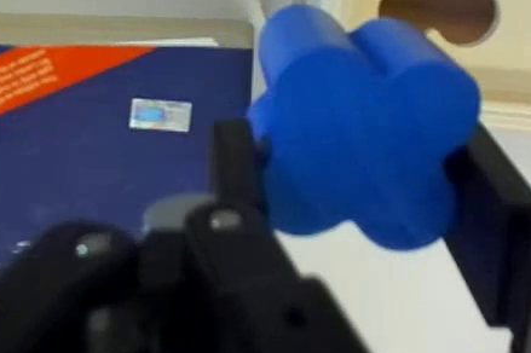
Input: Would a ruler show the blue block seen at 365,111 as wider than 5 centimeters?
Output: no
